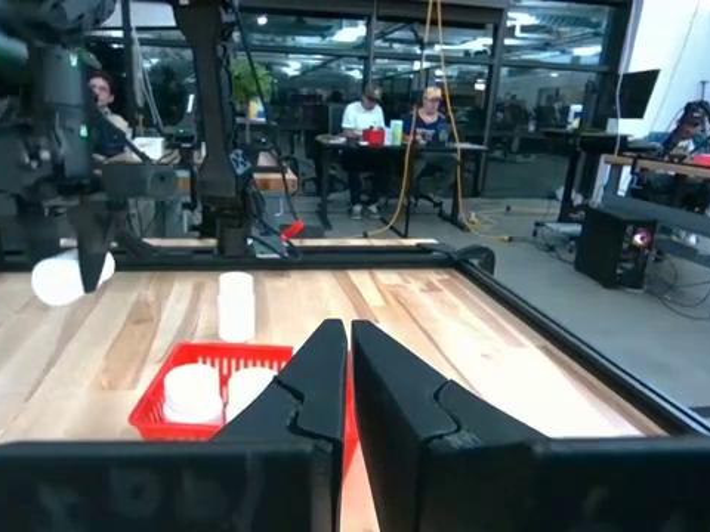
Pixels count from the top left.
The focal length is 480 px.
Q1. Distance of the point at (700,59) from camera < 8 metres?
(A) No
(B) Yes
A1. (B) Yes

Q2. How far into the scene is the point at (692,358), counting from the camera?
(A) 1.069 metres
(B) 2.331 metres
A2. (B) 2.331 metres

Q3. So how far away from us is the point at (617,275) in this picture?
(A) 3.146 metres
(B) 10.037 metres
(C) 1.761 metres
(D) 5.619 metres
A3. (A) 3.146 metres

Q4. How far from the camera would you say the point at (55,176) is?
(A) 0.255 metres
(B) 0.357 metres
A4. (B) 0.357 metres

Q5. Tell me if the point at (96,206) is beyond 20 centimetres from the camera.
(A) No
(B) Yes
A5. (B) Yes

